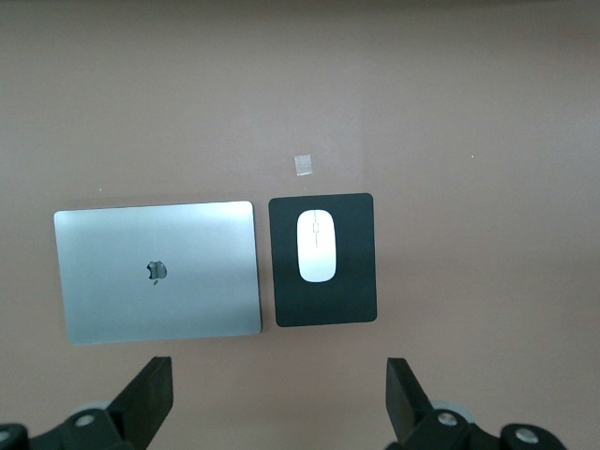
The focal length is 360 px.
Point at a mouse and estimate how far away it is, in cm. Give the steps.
Pixel: (317, 262)
Opposite edges: (314, 210), (318, 281)
Apparent span = sqrt((318 - 314)^2 + (281 - 210)^2) = 71 px
True span ≈ 11.3 cm
Depth = focal length * true span / apparent span = 360 * 11.3 / 71 = 57.3 cm
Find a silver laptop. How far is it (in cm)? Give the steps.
Pixel: (151, 272)
Opposite edges: (61, 278), (256, 267)
Apparent span = sqrt((256 - 61)^2 + (278 - 267)^2) = 195 px
True span ≈ 30.3 cm
Depth = focal length * true span / apparent span = 360 * 30.3 / 195 = 55.9 cm
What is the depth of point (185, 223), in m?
0.554
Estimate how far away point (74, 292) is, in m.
0.561
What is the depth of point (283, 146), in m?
0.561
